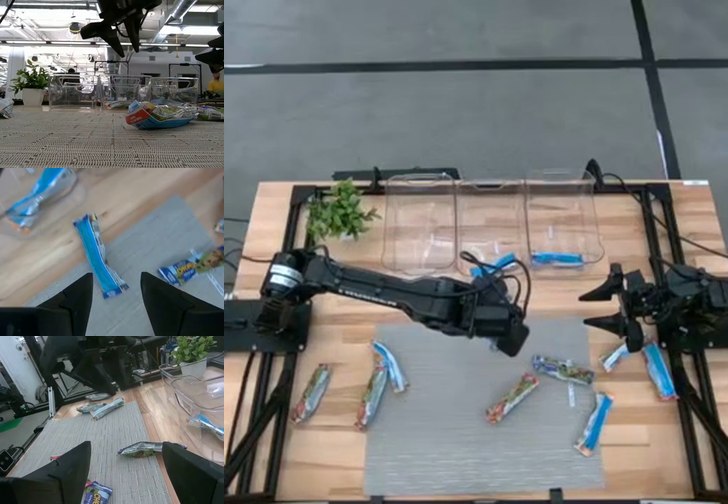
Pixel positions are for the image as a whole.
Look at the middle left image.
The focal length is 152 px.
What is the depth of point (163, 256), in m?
0.266
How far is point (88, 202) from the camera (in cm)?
25.9
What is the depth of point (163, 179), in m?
0.287
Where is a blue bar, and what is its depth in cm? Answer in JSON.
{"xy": [98, 256], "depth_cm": 22.5}
